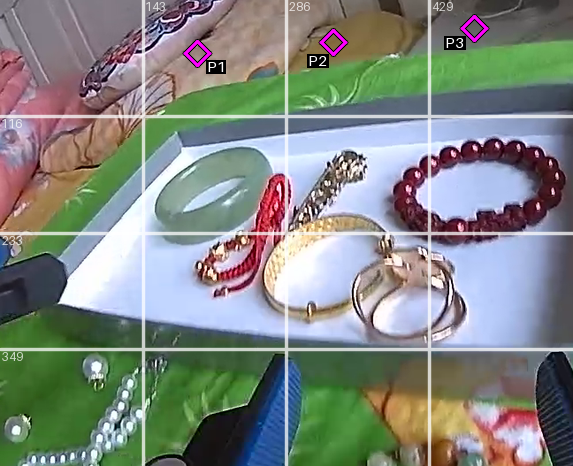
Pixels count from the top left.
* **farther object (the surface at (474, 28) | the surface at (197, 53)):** The surface at (197, 53)
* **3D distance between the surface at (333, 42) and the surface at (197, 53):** 0.253m
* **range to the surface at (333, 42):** 0.971m
